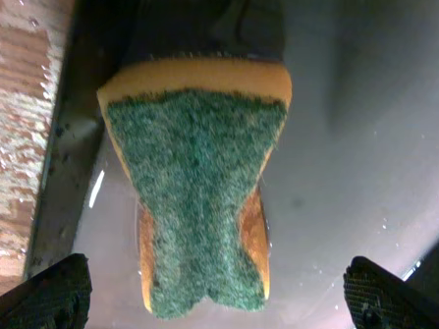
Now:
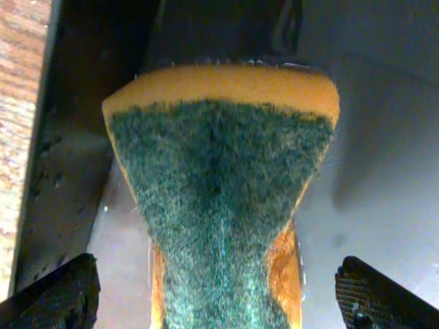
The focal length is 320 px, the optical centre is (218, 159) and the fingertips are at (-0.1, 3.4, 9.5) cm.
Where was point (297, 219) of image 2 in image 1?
[261, 183]
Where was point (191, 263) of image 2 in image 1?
[177, 224]
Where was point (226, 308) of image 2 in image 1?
[206, 264]
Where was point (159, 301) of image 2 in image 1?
[148, 262]
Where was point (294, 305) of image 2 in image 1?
[262, 257]
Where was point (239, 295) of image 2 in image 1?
[217, 248]
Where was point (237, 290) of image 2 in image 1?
[215, 244]
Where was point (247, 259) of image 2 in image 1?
[223, 217]
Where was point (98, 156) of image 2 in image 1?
[89, 138]
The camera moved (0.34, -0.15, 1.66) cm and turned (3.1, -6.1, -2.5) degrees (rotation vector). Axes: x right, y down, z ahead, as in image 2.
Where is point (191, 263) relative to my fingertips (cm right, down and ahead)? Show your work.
In image 1: (177, 224)
Lens distortion: small
Without the rotation = (177, 224) rotated by (-3.1, 6.1, 2.5) degrees = (208, 241)
Parallax in y = 241 − 263 = -22 px
Pixels from centre = 241 − 159 = 82 px
Depth = (focal length × move down − pixels from centre × move ahead) ÷ parallax = (320 × (-0.15) − 82 × 1.66) ÷ (-22) = (-48 − 136.12) ÷ (-22) = -184.12 ÷ (-22) = 8.4 cm
Right of the camera = (x − centre x) × depth ÷ focal length = (191 − 218) × 8.4 ÷ 320 = -0.7 cm
Down from the camera = (y − centre y) × depth ÷ focal length = (263 − 159) × 8.4 ÷ 320 = 2.7 cm
From the fingertips = (right, down, depth) − fingertips = (-0.7, 2.7, 8.4) − (-0.1, 3.4, 9.5) = (-0.6, -0.7, -1.1) cm
Between the fingers? maybe
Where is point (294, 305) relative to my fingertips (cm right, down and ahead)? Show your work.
In image 1: (262, 257)
Lens distortion: small
Without the rotation = (262, 257) rotated by (-3.1, 6.1, 2.5) degrees = (294, 281)
Parallax in y = 281 − 305 = -24 px
Pixels from centre = 281 − 159 = 122 px
Depth = (focal length × move down − pixels from centre × move ahead) ÷ parallax = (320 × (-0.15) − 122 × 1.66) ÷ (-24) = (-48 − 202.52) ÷ (-24) = -250.52 ÷ (-24) = 10.4 cm
Right of the camera = (x − centre x) × depth ÷ focal length = (294 − 218) × 10.4 ÷ 320 = 2.5 cm
Down from the camera = (y − centre y) × depth ÷ focal length = (305 − 159) × 10.4 ÷ 320 = 4.7 cm
From the fingertips = (right, down, depth) − fingertips = (2.5, 4.7, 10.4) − (-0.1, 3.4, 9.5) = (2.6, 1.3, 0.9) cm
Between the fingers? maybe
